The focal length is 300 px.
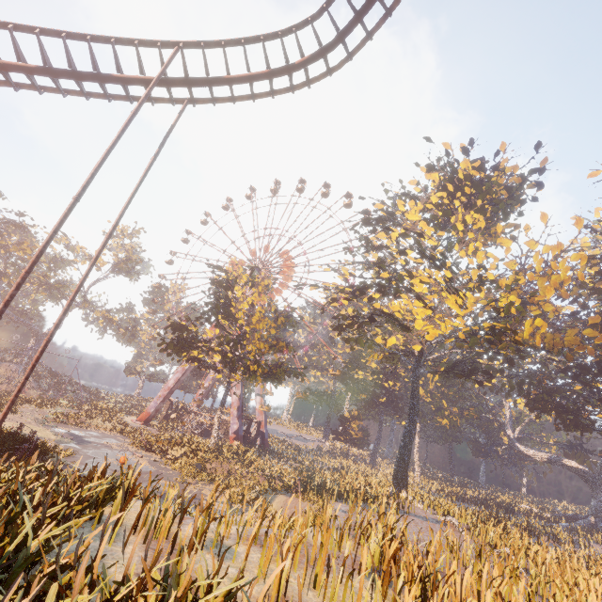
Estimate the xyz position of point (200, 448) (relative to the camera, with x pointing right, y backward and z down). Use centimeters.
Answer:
(-875, -2630, 1286)

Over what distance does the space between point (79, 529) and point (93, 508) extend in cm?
137

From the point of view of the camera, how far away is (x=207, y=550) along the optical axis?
275 inches

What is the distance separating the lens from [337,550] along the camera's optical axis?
29.7 feet

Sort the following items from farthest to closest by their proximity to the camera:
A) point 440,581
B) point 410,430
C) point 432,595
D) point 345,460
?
point 345,460
point 410,430
point 432,595
point 440,581

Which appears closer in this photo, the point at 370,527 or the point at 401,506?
the point at 370,527

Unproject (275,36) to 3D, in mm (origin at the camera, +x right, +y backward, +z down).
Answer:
(-1110, -12914, -11360)

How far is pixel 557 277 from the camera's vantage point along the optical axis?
843 inches

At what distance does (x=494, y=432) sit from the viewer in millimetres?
69562

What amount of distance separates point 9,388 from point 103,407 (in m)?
14.1

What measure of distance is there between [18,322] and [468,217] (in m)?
67.0

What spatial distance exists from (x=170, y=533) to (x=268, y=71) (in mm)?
16744

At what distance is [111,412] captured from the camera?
127ft

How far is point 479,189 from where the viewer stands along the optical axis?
26.3 metres

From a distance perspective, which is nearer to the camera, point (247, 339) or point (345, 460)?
point (247, 339)

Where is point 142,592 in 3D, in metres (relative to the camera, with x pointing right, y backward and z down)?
(-2.25, -4.27, 4.13)

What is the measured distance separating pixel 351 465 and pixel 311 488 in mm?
33127

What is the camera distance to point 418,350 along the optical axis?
25906mm

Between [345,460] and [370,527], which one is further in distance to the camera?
[345,460]

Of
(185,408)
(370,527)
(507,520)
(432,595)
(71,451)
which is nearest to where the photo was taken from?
(432,595)

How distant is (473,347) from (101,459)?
29.1 metres

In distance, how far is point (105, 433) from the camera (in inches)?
1174

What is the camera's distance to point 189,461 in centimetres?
2439
